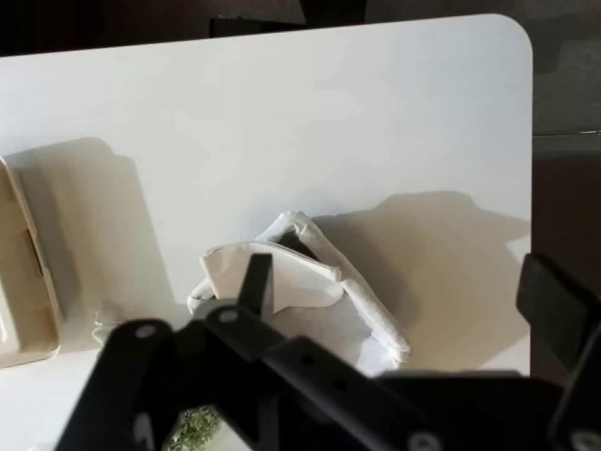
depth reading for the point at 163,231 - 52.3 centimetres
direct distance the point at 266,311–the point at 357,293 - 29.6 centimetres
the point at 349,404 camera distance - 7.8 centimetres
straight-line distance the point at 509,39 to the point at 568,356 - 41.4 centimetres
